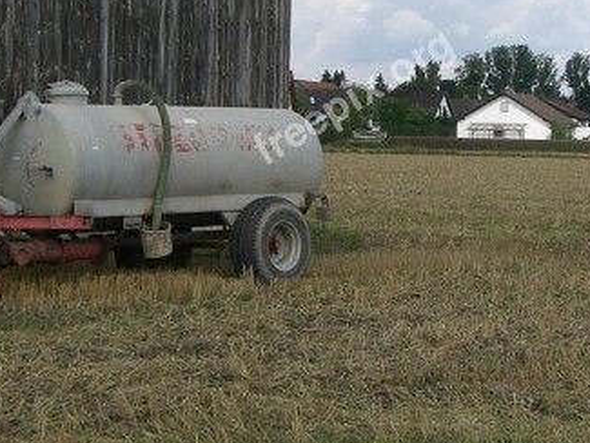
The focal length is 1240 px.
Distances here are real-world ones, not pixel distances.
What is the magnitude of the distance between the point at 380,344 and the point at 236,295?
2896 millimetres

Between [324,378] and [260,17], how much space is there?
33.4ft

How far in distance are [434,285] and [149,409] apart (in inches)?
226

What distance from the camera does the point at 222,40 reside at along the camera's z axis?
1657 centimetres

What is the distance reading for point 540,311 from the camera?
10.3 m

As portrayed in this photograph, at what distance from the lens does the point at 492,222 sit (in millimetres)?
21968

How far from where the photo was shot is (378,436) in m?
6.37

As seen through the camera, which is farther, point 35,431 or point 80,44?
point 80,44

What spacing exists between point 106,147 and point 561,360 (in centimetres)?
515

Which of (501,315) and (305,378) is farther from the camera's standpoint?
(501,315)

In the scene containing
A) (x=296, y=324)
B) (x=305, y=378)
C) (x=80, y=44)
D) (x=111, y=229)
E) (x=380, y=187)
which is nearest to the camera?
(x=305, y=378)

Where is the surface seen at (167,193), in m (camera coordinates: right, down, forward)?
(-1.24, -0.28, 12.31)

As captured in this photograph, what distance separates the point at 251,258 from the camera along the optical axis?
12.4m

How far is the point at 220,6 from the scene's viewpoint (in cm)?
1653

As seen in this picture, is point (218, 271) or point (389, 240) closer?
point (218, 271)

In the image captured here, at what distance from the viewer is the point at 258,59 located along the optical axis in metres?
17.1

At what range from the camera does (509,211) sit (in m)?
24.7

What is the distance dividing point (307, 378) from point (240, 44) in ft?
32.1

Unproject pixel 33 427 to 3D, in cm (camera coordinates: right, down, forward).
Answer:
(-132, 104, 648)

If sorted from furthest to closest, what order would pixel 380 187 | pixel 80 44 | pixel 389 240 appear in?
pixel 380 187, pixel 389 240, pixel 80 44

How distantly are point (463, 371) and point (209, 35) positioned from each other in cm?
940

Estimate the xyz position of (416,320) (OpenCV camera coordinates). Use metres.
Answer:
(0.98, 0.79, 9.91)

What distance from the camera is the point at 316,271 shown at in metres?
13.8
